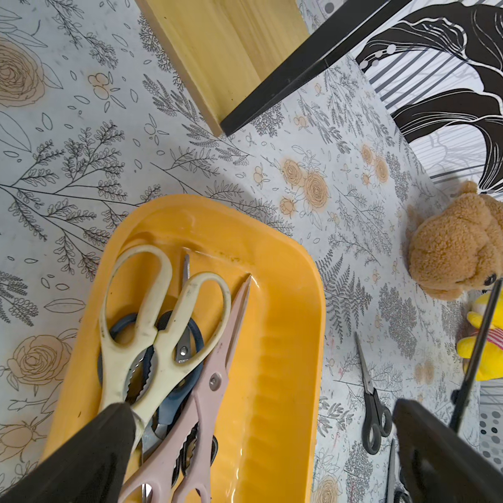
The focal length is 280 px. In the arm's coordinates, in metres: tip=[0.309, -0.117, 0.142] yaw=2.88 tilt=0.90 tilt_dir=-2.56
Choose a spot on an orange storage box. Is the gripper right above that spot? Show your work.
Orange storage box: at (265, 432)
Going straight down, the gripper lands at: (146, 361)
Error right in the picture ≈ 0.100 m
Error up in the picture ≈ -0.063 m
Picture right, in the arm's axes = (cos(yaw), sin(yaw)) = (cos(2.88), sin(2.88)) = (-0.966, 0.259)
Picture up, in the arm's axes = (-sin(yaw), cos(yaw)) = (-0.259, -0.966)
Move = error right × picture right + error up × picture up = 0.100 × (-0.966, 0.259) + (-0.063) × (-0.259, -0.966) = (-0.080, 0.087) m
New position = tip + move = (0.309, -0.117) + (-0.080, 0.087) = (0.229, -0.030) m
Length of the move = √((-0.080)² + 0.087²) = 0.118 m
Lined up (within 0.02 m)? 0.118 ≥ 0.02, so no
